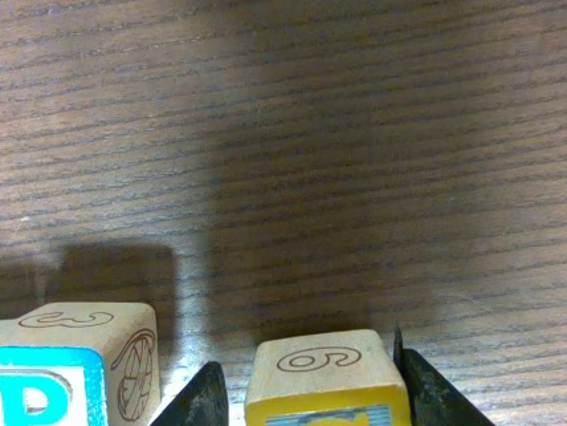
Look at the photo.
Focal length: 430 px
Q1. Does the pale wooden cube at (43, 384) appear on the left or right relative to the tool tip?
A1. left

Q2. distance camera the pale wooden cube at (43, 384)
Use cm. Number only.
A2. 8.2

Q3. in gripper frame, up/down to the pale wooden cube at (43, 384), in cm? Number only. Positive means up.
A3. 1.1

